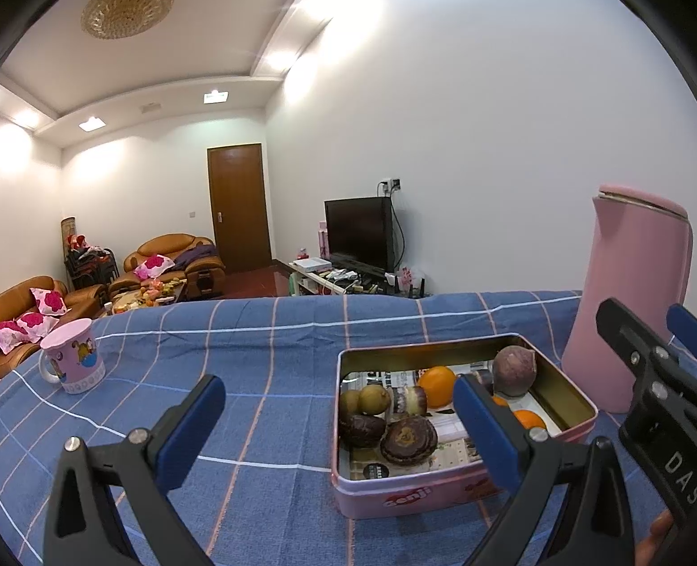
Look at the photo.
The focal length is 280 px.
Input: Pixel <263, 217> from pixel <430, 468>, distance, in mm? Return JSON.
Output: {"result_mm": 4501}
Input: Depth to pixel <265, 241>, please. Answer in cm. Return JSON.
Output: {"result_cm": 436.3}
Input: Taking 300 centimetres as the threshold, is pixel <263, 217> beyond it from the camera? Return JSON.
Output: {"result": true}
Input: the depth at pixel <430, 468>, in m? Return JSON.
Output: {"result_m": 0.163}
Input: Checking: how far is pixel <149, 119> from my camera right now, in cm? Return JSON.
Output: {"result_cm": 288.5}
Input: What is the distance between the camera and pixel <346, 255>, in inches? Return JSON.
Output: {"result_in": 78.4}
